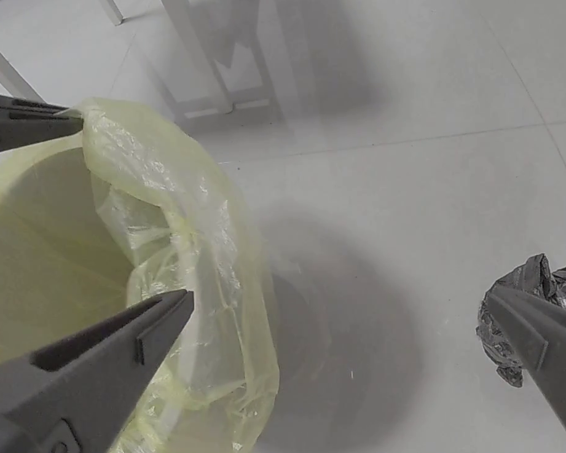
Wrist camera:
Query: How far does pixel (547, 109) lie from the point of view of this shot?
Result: I'd say 39.0 centimetres.
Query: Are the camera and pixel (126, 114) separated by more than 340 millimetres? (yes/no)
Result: No
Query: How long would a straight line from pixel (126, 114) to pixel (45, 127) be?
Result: I'd say 6.5 centimetres.
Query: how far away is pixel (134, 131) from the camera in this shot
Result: It's roughly 17.9 centimetres from the lens.
